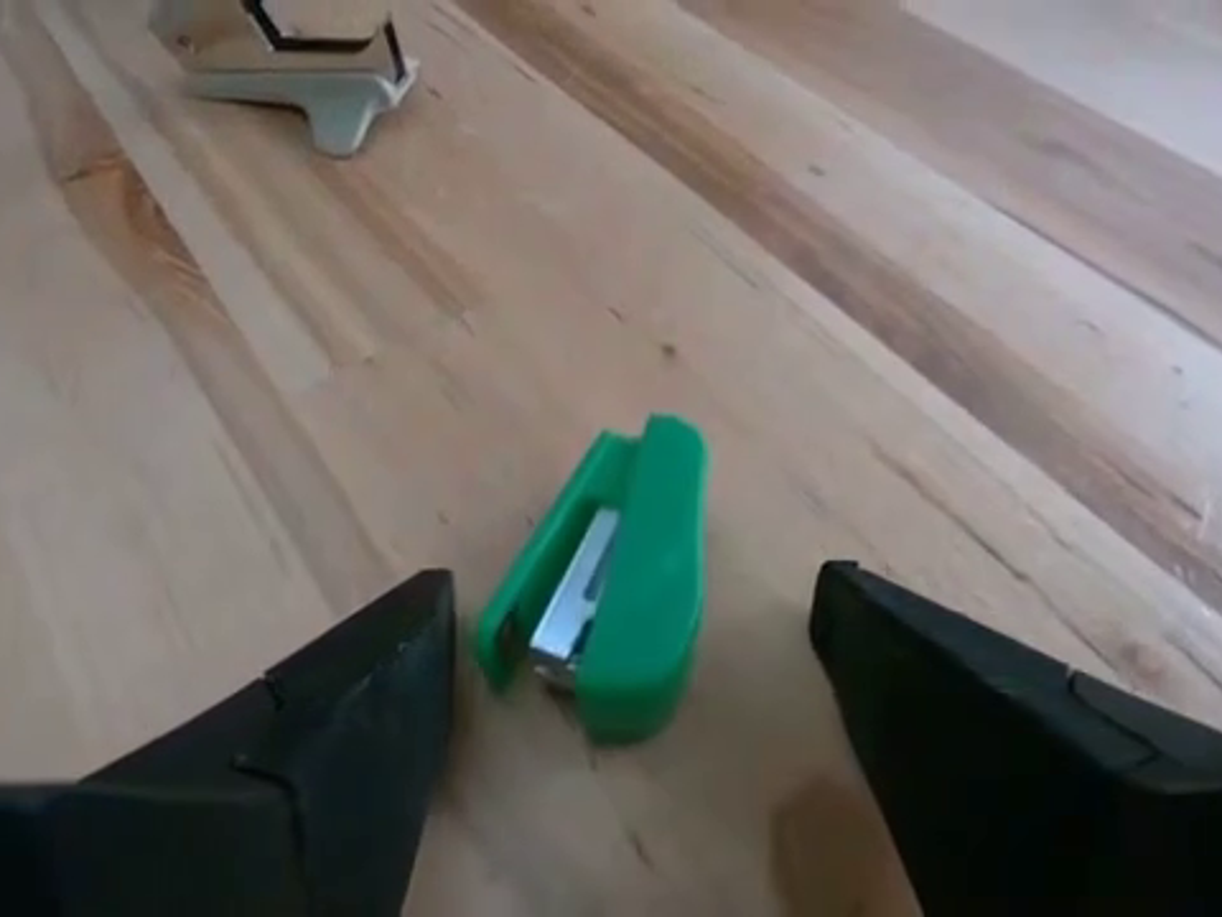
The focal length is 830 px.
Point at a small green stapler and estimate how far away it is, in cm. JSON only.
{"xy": [591, 612], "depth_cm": 8.9}
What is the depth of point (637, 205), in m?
0.138
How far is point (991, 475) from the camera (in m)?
0.111
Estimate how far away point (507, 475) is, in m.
0.109
